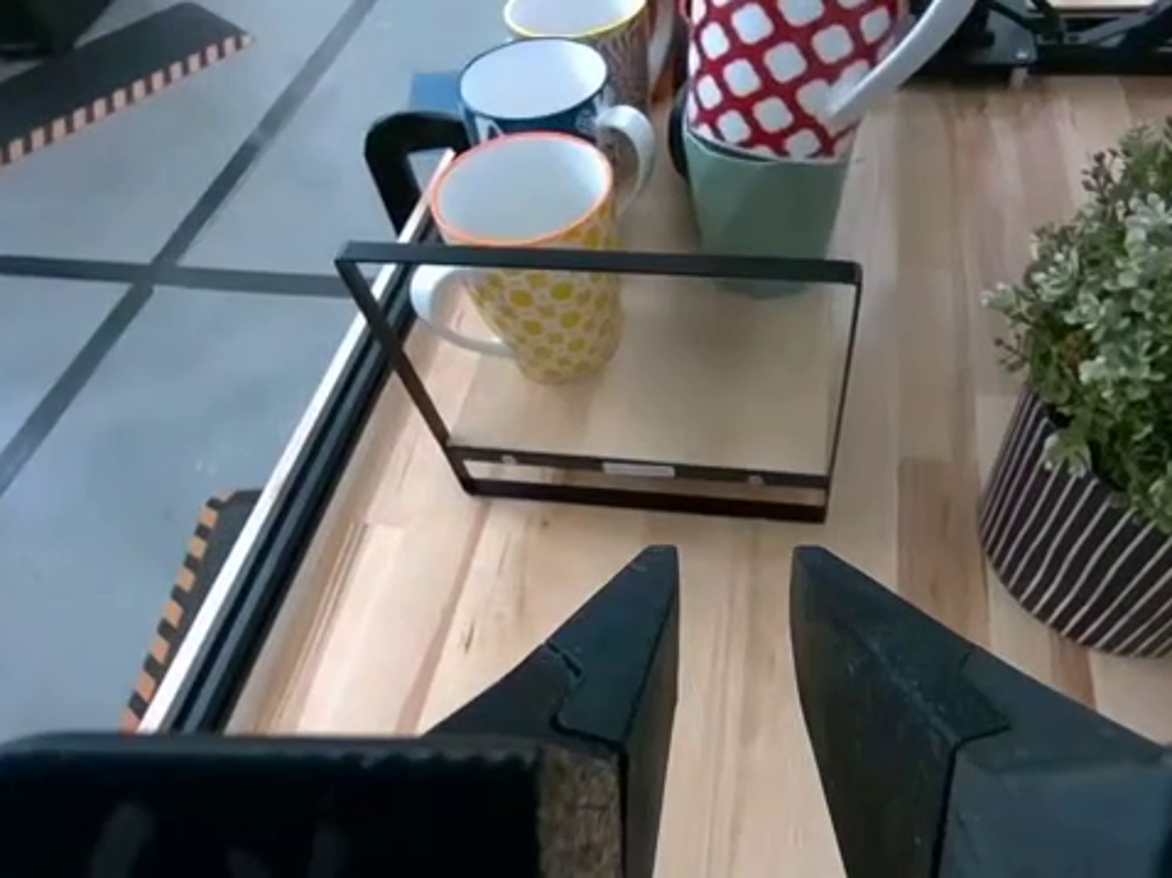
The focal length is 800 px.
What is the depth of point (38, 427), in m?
1.716
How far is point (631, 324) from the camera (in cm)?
46.4
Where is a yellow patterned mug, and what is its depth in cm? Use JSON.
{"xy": [523, 192], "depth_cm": 39.4}
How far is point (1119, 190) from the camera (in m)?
0.287
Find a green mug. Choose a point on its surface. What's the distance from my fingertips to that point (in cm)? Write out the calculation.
Where the fingertips would meet: pixel (746, 583), depth ≈ 11.0 cm
Green mug: pixel (768, 202), depth ≈ 36.0 cm
Ahead = object depth - fingertip depth = 36.0 - 11.0 = 25.0 cm
Right of the fingertips ≈ 3.3 cm
Down from the fingertips ≈ -12.9 cm
Distance = √(ahead² + right² + down²) = √(25.0² + 3.3² + (-12.9)²) = 28.3 cm
